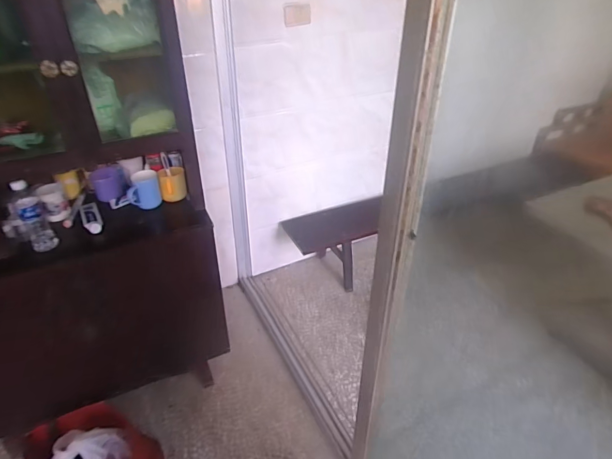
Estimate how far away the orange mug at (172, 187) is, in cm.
132.6
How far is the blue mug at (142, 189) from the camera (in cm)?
125.5
